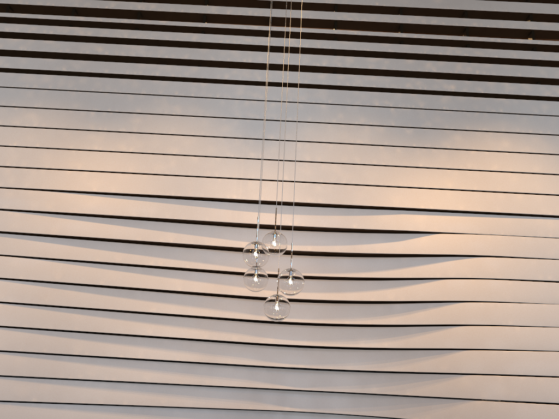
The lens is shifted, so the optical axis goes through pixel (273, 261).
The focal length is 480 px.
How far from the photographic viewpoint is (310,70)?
420 centimetres

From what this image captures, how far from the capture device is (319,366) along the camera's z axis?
4043 millimetres

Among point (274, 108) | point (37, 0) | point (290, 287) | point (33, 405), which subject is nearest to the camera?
point (290, 287)

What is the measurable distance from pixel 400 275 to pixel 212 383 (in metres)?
1.77

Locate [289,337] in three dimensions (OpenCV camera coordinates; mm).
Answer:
(131, 636, 4030)

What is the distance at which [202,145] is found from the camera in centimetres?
392

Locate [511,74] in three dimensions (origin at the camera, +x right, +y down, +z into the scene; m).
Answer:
(2.04, -1.61, 4.15)

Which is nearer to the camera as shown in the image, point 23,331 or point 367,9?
point 23,331

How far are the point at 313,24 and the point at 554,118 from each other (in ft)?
7.38

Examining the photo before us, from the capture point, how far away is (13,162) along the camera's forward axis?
3.86m

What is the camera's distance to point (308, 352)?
408cm

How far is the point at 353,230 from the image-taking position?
3878mm

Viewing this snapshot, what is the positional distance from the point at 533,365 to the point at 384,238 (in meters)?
1.40

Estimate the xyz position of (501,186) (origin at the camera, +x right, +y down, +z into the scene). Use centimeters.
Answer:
(183, -60, 388)

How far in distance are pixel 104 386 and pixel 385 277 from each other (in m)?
2.38

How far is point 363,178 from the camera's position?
3.87 meters

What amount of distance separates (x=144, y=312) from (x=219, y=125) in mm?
1656

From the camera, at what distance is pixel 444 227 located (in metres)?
3.81

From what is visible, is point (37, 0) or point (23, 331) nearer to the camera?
point (23, 331)

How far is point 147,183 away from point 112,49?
1.29m

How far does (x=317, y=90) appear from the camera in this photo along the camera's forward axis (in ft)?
13.4

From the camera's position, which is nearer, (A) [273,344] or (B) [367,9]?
(A) [273,344]

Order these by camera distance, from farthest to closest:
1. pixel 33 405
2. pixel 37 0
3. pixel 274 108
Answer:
1. pixel 37 0
2. pixel 274 108
3. pixel 33 405
